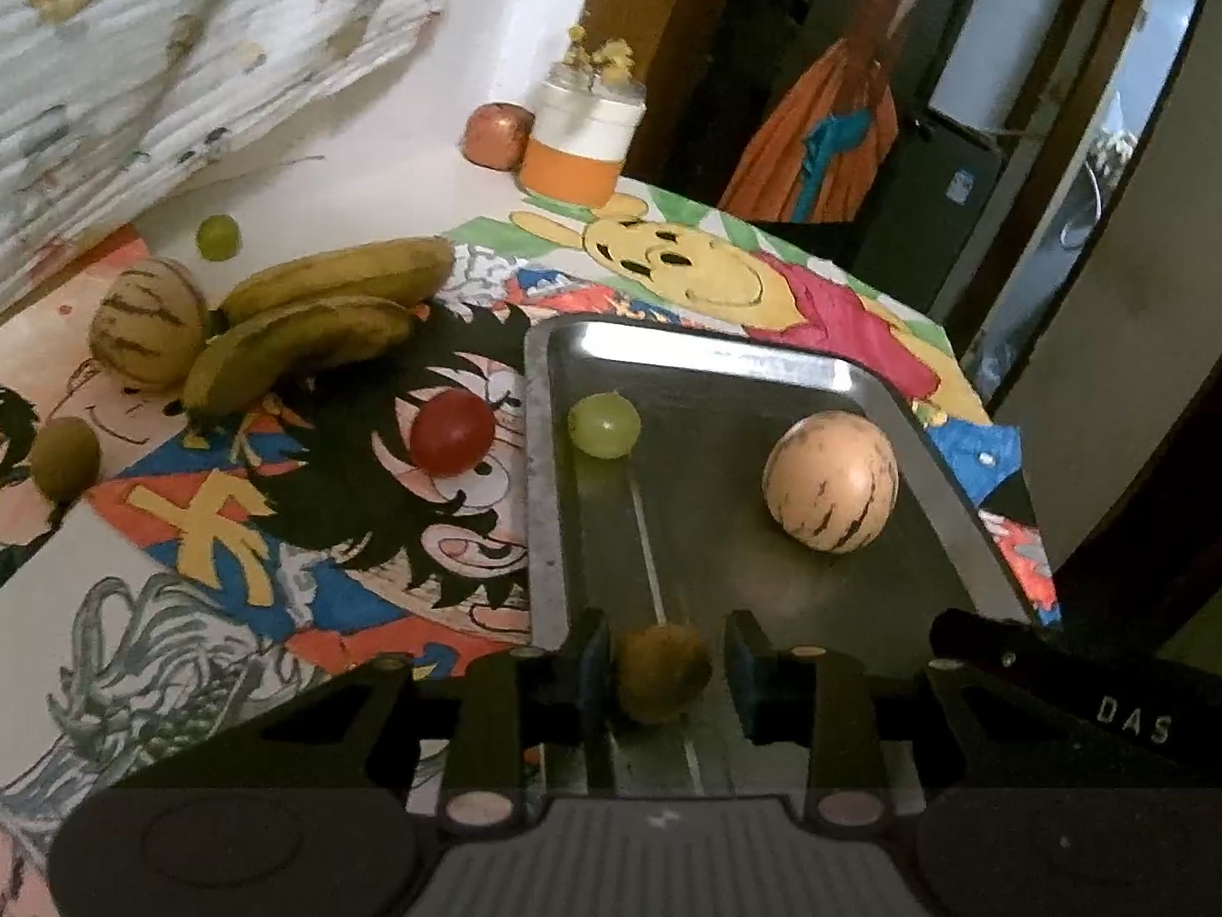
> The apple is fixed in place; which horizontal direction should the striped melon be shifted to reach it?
Left
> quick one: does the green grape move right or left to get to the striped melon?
Right
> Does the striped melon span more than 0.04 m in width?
Yes
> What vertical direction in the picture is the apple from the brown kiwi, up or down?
Up
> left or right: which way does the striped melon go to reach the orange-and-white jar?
Left
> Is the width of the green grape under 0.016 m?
No
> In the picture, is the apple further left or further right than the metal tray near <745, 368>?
Left
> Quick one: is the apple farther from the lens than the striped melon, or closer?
Farther
